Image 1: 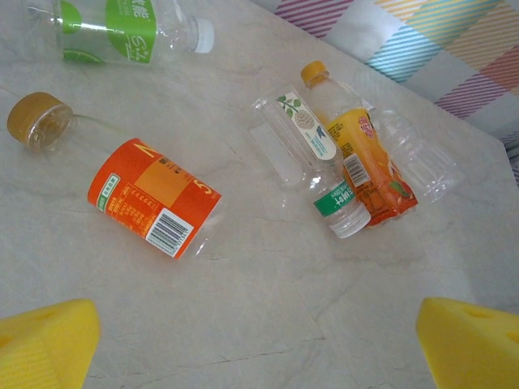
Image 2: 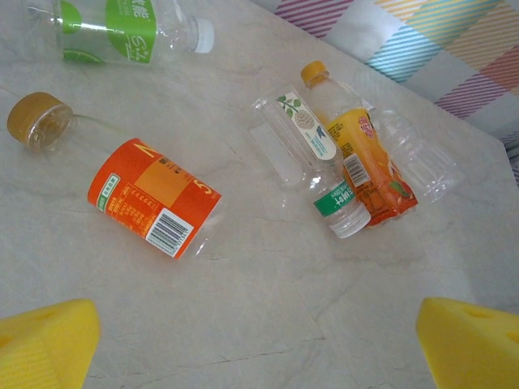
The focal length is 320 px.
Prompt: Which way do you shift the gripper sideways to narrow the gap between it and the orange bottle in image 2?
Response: Left.

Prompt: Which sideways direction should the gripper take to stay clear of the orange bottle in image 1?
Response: Right.

